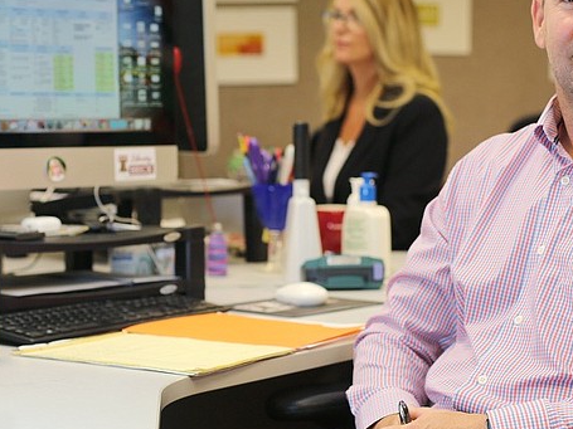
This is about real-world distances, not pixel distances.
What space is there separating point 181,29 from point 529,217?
103cm

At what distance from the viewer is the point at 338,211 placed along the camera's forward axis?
248 centimetres

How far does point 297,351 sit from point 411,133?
1760 millimetres

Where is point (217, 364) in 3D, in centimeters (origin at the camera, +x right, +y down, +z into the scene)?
(-9, 20, 151)

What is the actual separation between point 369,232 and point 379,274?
12cm

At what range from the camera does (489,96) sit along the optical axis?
4596 millimetres

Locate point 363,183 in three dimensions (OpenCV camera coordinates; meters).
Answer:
(0.16, -0.07, 2.38)

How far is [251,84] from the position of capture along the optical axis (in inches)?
180

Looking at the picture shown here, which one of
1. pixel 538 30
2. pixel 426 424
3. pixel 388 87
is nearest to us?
pixel 426 424

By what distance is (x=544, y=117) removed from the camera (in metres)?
1.65

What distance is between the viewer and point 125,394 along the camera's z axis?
53.5 inches

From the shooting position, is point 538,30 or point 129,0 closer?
point 538,30

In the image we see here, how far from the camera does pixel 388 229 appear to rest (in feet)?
7.64

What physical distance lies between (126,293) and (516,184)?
0.68 m

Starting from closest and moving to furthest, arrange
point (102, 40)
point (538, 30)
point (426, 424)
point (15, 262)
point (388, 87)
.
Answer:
point (426, 424) < point (538, 30) < point (102, 40) < point (15, 262) < point (388, 87)

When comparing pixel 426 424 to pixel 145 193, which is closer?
pixel 426 424

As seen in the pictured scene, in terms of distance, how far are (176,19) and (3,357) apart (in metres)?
1.01

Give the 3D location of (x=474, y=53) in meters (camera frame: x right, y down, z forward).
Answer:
(0.75, -0.65, 4.58)

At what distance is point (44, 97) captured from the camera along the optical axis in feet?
6.48

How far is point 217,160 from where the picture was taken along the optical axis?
4530 millimetres

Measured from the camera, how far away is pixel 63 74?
200cm

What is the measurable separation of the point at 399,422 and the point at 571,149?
0.47m

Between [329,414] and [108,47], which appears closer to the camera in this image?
[329,414]
